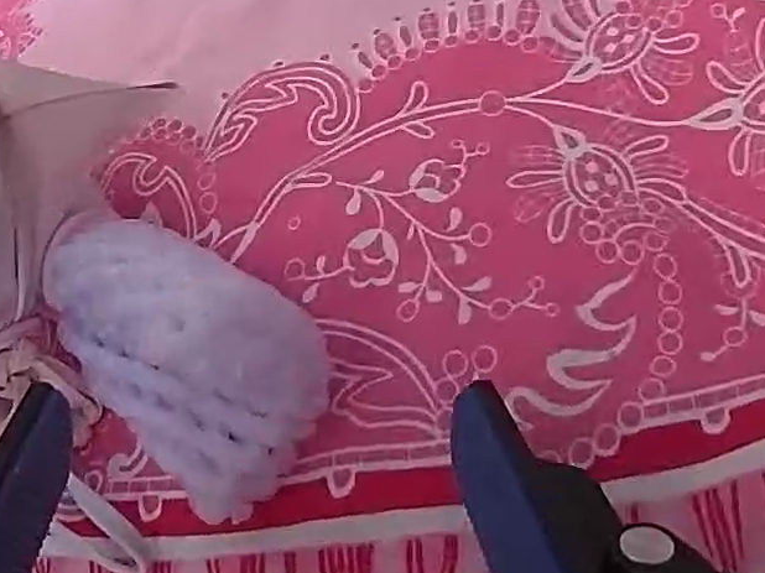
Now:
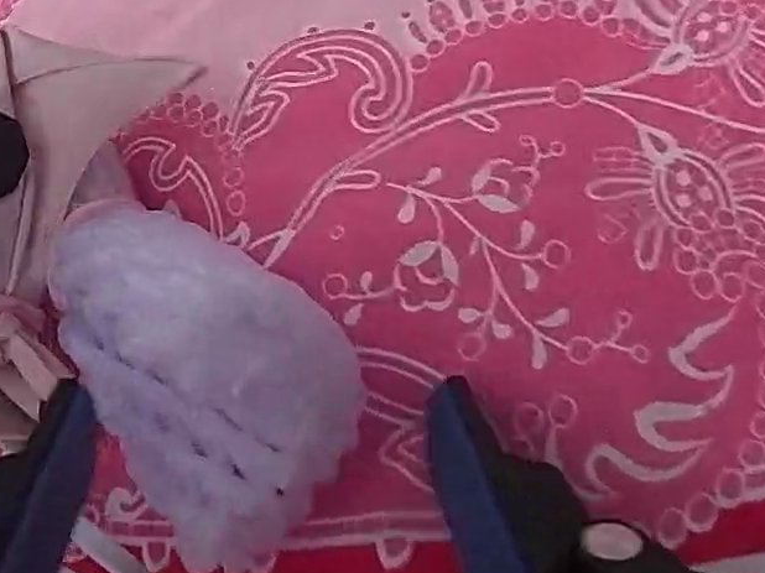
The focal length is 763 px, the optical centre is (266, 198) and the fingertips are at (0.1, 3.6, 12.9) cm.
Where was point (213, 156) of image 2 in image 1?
[190, 167]
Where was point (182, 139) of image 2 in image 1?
[163, 153]
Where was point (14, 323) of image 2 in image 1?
[21, 326]
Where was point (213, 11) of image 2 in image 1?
[193, 53]
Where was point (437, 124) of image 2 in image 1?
[381, 135]
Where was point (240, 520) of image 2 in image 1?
[242, 477]
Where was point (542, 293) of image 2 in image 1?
[469, 266]
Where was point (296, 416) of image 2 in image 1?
[280, 389]
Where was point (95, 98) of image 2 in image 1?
[81, 125]
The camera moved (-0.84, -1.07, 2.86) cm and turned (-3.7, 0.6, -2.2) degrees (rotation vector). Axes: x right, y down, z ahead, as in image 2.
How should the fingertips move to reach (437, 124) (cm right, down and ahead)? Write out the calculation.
Same point in image 1: (381, 135)
Lens distortion: small
With the camera's turn undone = (381, 135) rotated by (3.7, -0.6, 2.2) degrees = (377, 90)
Shift in x = 377 - 437 = -60 px
Pixels from centre = 377 - 266 = 111 px
Depth = (focal length * move right - pixels from centre * move ahead) / shift = (763 * (-0.84) - 111 * 2.86) / (-60) = (-640.92 - 317.46) / (-60) = -958.38 / (-60) = 16.0 cm
Right of the camera = (x - centre x) * depth / focal length = (437 - 266) * 16.0 / 763 = 3.6 cm
Down from the camera = (y - centre y) * depth / focal length = (124 - 198) * 16.0 / 763 = -1.6 cm
Offset = (right, down, depth) - fingertips = (3.6, -1.6, 16.0) - (0.1, 3.6, 12.9) = (3.5, -5.2, 3.1) cm
Is that point where the fingertips would close? no
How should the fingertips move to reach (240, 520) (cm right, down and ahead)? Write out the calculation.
Same point in image 1: (242, 477)
Lens distortion: too large to triangulate
Depth by eye: about 11.0 cm
Right of the camera: about -0.4 cm
Down from the camera: about 5.0 cm
Offset = (right, down, depth) - fingertips = (-0.4, 5.0, 11.0) - (0.1, 3.6, 12.9) = (-0.5, 1.4, -1.9) cm
Is that point where the fingertips would close? yes
